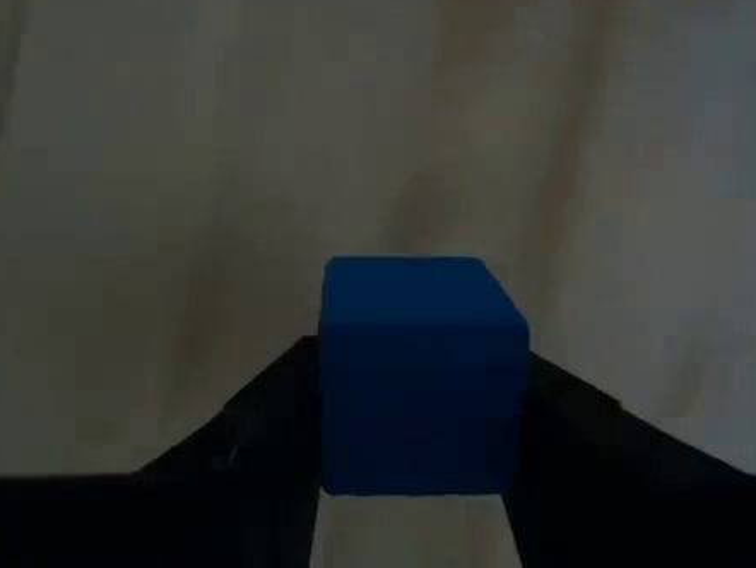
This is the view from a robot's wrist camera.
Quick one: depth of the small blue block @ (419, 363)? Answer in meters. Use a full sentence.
The z-distance from the camera to the small blue block @ (419, 363) is 0.080 m.
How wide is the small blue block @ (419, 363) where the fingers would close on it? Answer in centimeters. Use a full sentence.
The width of the small blue block @ (419, 363) is 3.0 cm.
